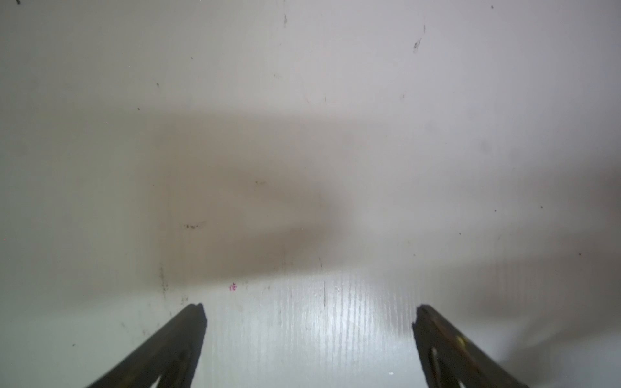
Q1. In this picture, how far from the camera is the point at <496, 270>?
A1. 163 millimetres

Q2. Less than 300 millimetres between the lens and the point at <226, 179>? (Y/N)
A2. Y

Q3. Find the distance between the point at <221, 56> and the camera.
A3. 129 millimetres

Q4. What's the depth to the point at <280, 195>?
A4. 135 millimetres

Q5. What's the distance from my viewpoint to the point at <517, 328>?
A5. 168 millimetres

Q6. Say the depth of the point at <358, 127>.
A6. 144 millimetres

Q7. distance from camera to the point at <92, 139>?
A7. 118 millimetres

